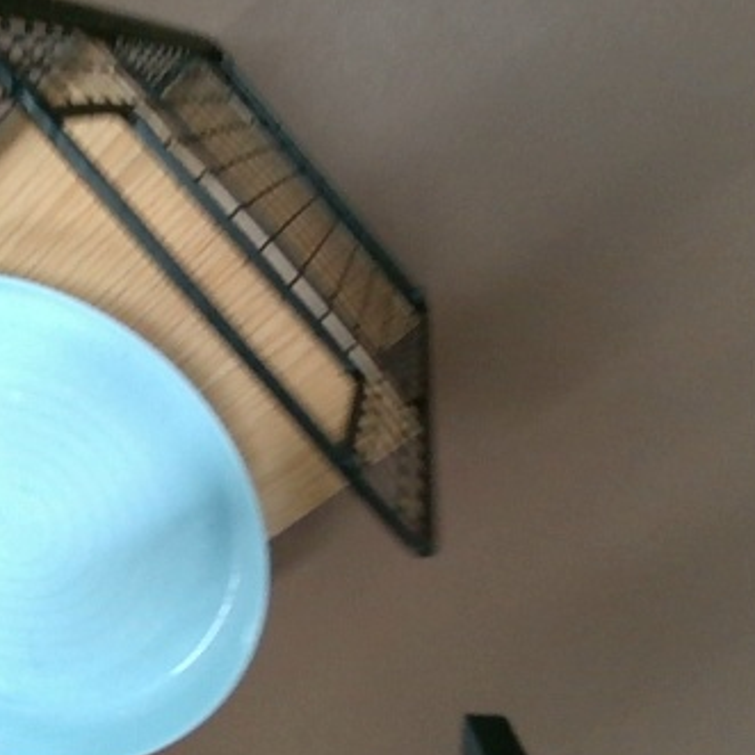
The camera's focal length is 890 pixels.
In this image, the plate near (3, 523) sits on the gripper's left.
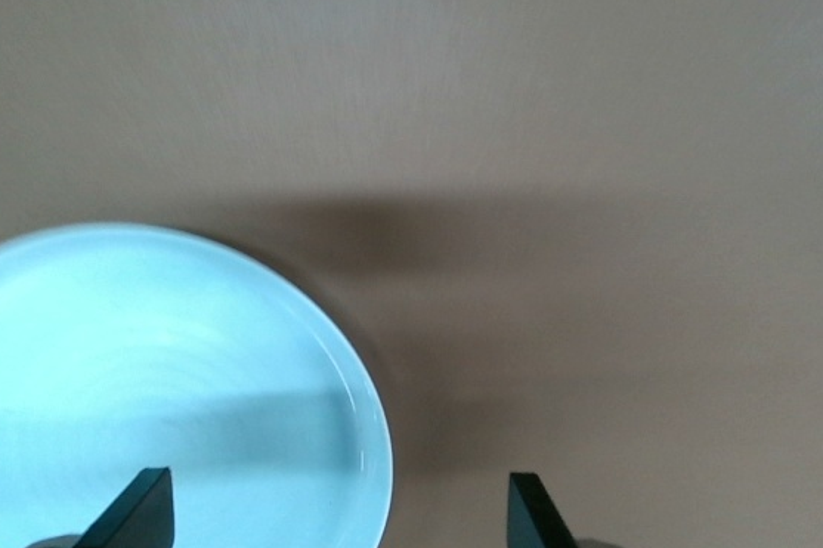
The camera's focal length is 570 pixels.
In this image, the plate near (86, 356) sits on the gripper's left.
